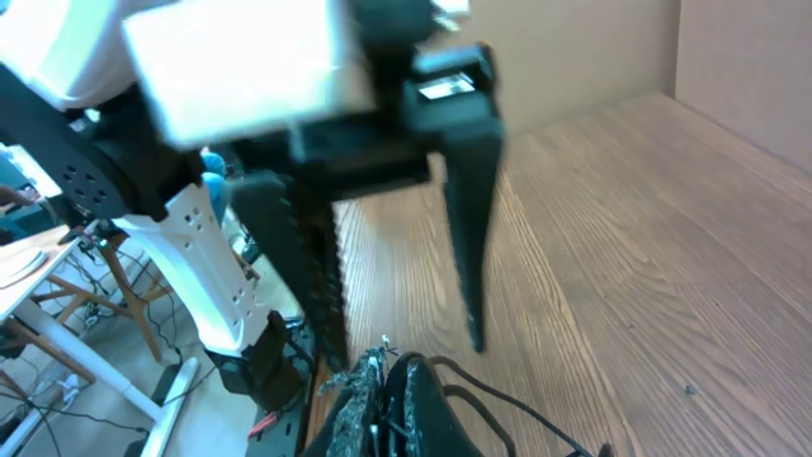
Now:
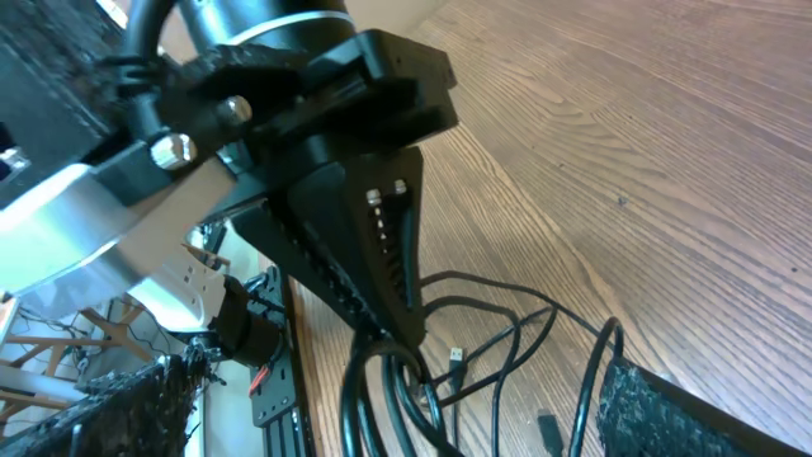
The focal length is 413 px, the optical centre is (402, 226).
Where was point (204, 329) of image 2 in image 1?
[238, 354]
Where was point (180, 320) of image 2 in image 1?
[220, 339]
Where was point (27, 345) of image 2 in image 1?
[54, 286]
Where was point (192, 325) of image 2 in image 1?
[228, 347]
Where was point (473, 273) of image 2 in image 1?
[511, 403]
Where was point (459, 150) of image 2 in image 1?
[529, 270]
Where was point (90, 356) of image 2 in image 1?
[101, 315]
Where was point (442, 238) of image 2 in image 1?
[488, 353]
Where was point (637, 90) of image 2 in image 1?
[729, 280]
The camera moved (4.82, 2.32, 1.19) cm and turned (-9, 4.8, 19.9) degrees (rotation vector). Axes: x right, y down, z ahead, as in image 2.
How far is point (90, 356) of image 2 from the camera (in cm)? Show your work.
In image 1: (101, 315)
Lens distortion: small
With the camera's turn undone = (101, 315) rotated by (9, -4.8, -19.9) degrees = (99, 358)
Shift in x = 99 - 90 = 9 px, too small to triangulate
Estimated depth ≈ 244.8 cm
